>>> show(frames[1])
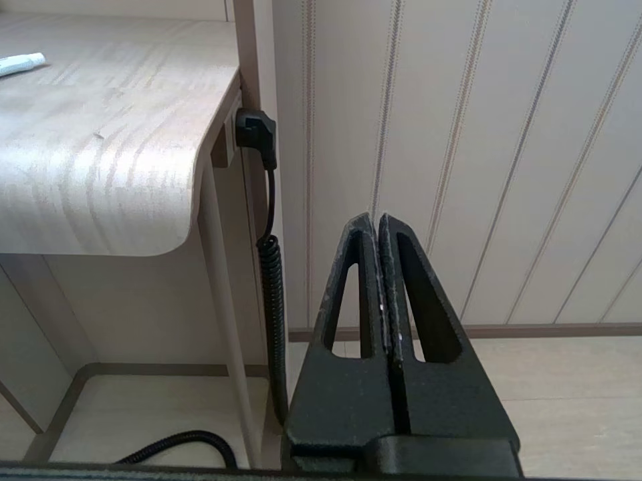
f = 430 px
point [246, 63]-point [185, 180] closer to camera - Point [185, 180].
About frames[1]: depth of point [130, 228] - 26 cm.
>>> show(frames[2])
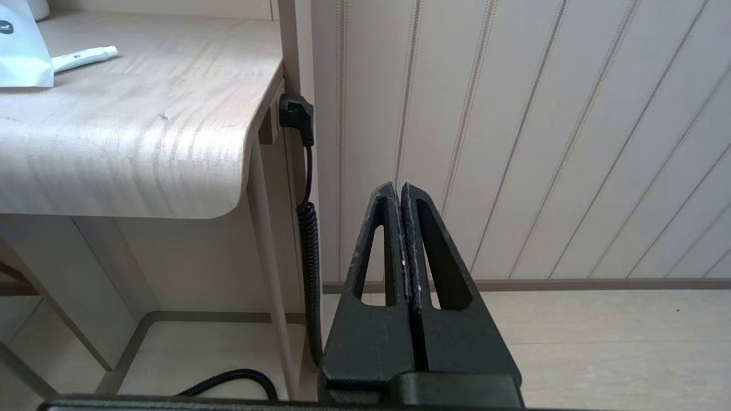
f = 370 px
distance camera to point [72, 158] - 24 cm.
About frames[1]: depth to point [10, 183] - 26 cm.
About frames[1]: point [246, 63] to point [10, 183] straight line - 21 cm.
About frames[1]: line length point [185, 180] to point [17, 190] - 10 cm.
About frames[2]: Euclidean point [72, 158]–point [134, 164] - 4 cm.
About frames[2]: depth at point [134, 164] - 24 cm.
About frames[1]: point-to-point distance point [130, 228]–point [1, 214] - 7 cm.
